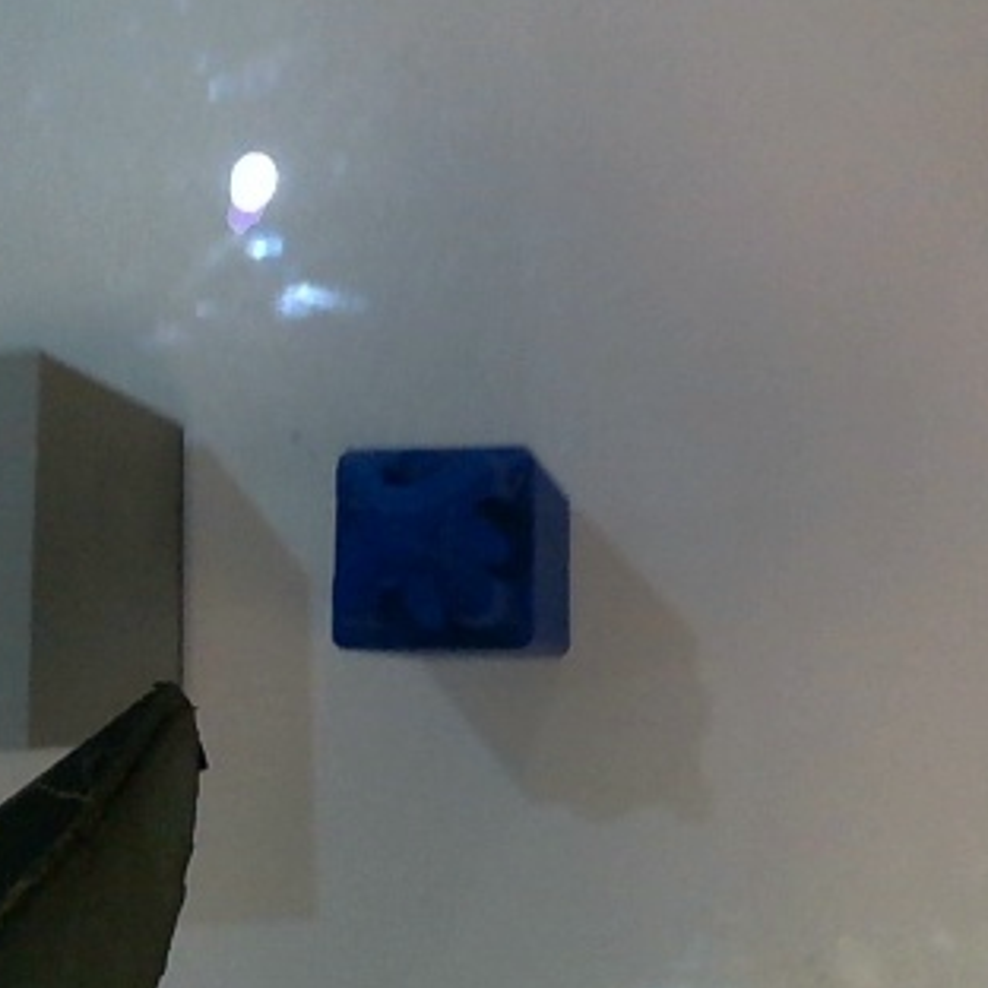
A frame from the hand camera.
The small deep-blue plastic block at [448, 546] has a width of 4.4 centimetres.
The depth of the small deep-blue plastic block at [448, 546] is 27.8 centimetres.
